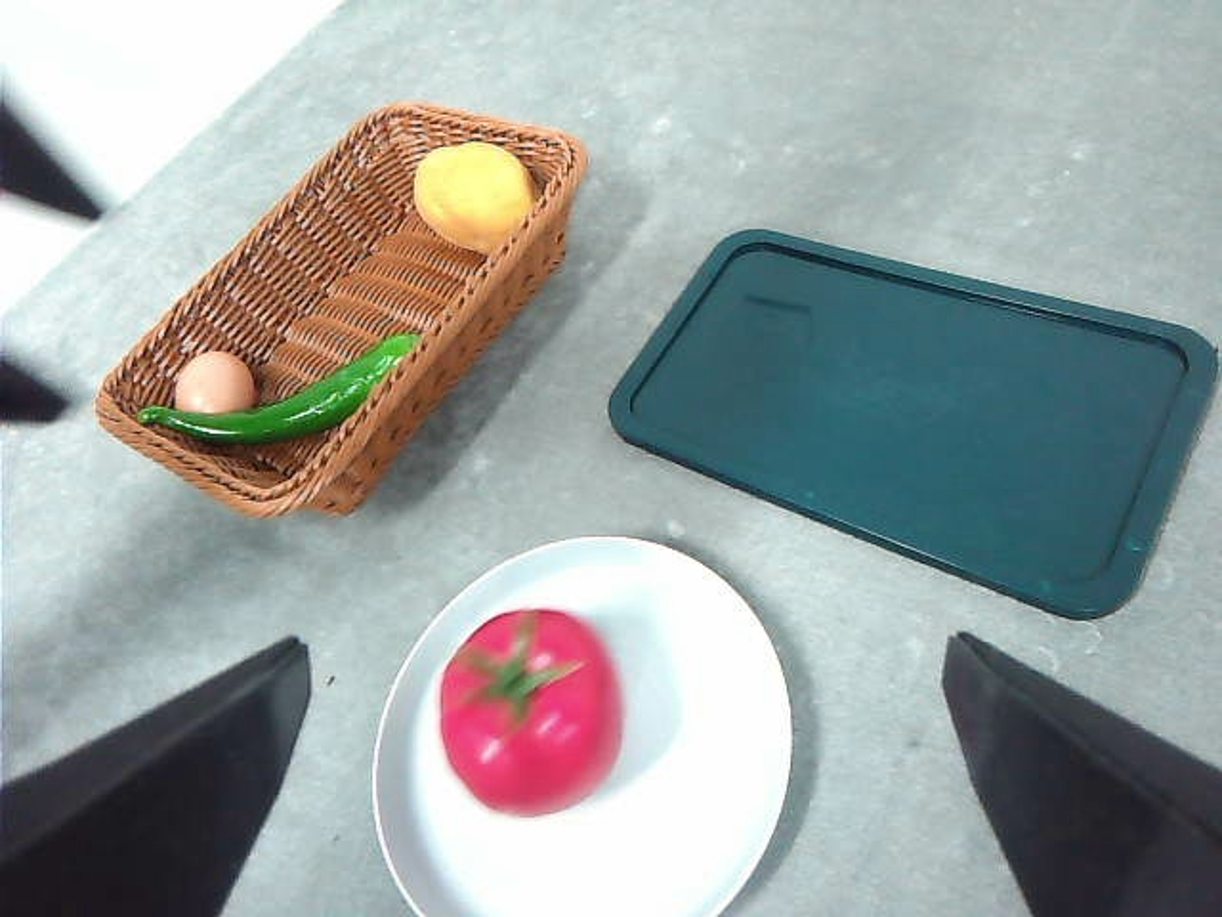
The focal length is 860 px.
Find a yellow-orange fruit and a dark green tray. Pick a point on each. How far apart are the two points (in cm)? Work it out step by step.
Yellow-orange fruit: at (474, 191), depth: about 51.3 cm
Dark green tray: at (917, 409), depth: about 43.1 cm
Gap in the image plane: about 27.1 cm
Depth gap = 51.3 - 43.1 = 8.2 cm
Total distance = sqrt(gap in the image plane^2 + depth gap^2) = sqrt(27.1^2 + 8.2^2) = 28.3 cm
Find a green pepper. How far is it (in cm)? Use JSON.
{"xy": [289, 409], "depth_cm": 49.2}
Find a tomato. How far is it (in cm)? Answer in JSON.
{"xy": [529, 713], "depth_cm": 33.5}
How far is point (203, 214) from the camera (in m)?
0.70
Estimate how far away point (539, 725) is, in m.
0.33
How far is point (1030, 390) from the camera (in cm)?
42.2
